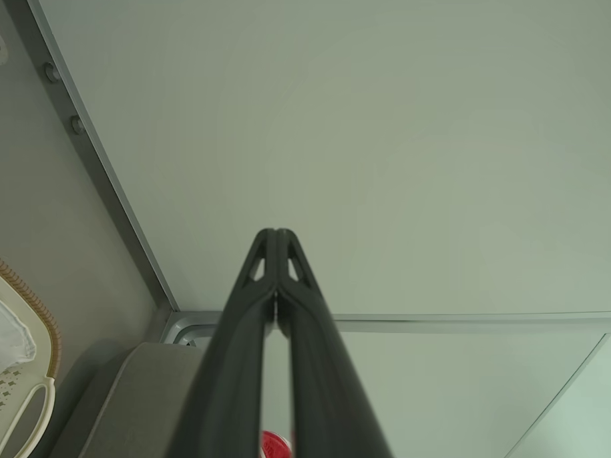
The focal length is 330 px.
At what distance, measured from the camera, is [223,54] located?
1.601ft

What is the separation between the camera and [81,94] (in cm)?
52.3

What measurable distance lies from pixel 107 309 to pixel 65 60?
0.508m

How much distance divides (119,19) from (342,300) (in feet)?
2.374

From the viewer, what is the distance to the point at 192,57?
0.490m

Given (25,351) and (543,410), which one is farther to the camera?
(543,410)

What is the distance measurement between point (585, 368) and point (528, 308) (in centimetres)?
26.7

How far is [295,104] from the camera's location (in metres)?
0.533

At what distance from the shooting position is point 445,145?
1.836 ft

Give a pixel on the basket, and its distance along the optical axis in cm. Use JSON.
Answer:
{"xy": [29, 304], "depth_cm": 35.2}

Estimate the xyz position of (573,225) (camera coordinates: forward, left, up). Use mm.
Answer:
(635, -485, 7)

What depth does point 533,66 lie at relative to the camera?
47.8 cm

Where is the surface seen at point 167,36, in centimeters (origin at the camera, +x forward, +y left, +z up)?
(47.1, 21.2, 29.9)

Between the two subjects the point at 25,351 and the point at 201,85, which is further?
the point at 201,85

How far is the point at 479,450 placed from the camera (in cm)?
119.7

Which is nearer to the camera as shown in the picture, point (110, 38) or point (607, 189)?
point (110, 38)

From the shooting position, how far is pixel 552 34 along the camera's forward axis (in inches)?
17.82

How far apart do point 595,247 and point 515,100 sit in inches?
14.25
